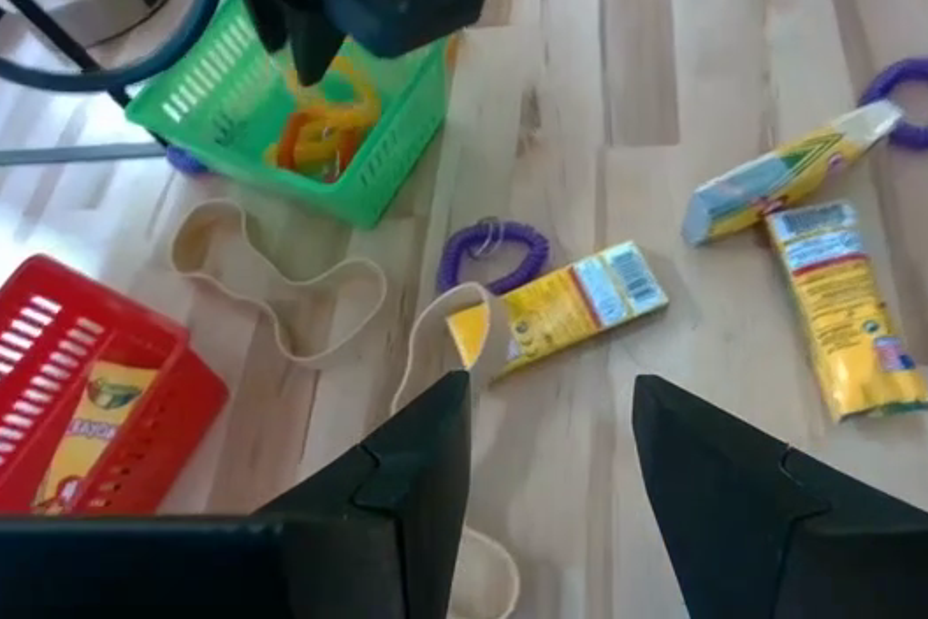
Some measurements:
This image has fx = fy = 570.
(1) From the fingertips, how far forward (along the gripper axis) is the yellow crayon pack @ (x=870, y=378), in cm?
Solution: 9.6 cm or so.
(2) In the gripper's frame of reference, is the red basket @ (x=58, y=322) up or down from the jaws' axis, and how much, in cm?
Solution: In the tool frame, the vertical correction needed to align with the red basket @ (x=58, y=322) is 5.1 cm down.
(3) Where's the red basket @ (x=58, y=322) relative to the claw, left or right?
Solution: For the red basket @ (x=58, y=322), it's left.
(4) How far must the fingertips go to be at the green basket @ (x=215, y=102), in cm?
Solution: 33.0 cm from the fingertips.
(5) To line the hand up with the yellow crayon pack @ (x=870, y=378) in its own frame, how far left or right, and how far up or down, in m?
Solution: Aligning the claw with the yellow crayon pack @ (x=870, y=378) in gripper coordinates takes 0.131 m right and 0.043 m down.
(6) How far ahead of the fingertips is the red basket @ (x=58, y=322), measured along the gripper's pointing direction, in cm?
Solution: About 17.1 cm along the axis.
